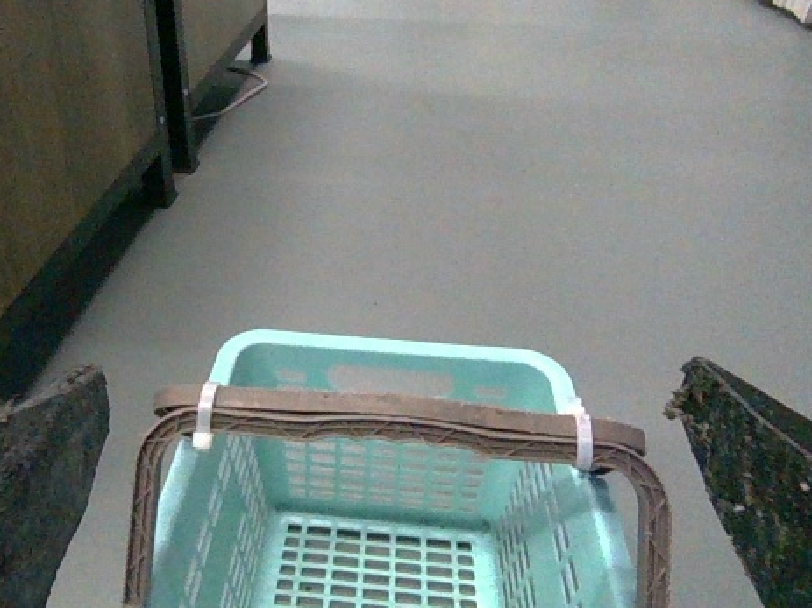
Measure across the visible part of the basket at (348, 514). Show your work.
True size ~ 26.9 cm
Edges: (135, 488), (662, 488)
Size in the image = 662 - 135 = 527 px
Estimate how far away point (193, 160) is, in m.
1.22
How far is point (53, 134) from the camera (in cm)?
78.8
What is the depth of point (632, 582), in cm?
38.3
